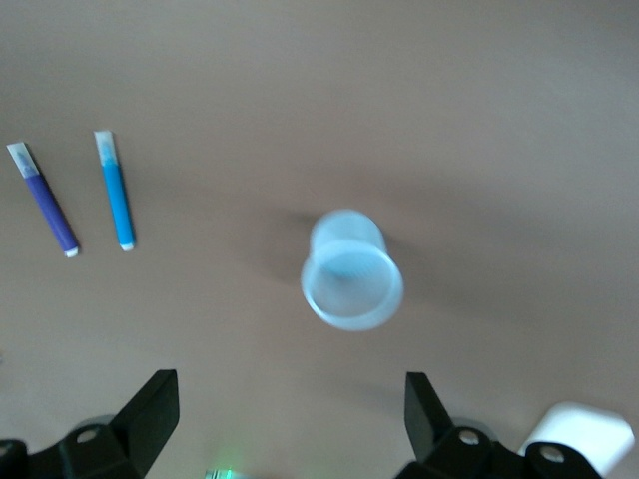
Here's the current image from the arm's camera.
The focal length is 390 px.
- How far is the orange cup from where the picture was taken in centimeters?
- I don't see an orange cup.
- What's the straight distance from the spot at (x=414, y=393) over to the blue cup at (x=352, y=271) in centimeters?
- 31.7 cm
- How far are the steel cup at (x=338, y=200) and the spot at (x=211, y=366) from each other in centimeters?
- The camera can't see the steel cup from here.
